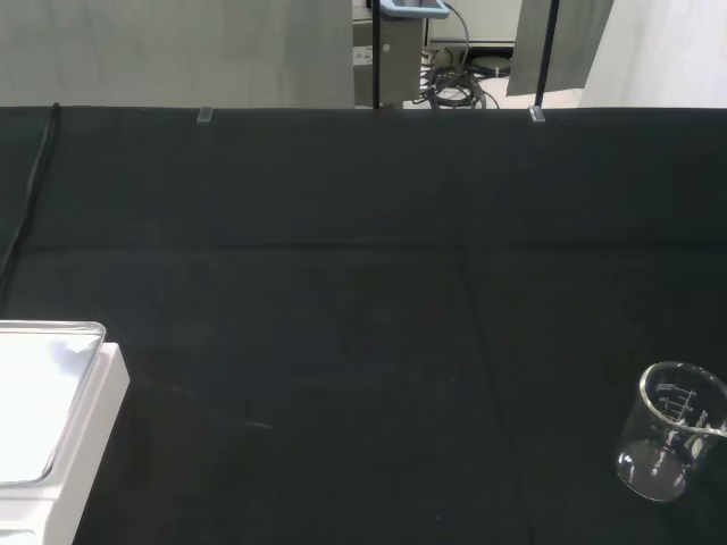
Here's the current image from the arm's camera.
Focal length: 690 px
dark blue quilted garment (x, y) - Can't see any dark blue quilted garment.
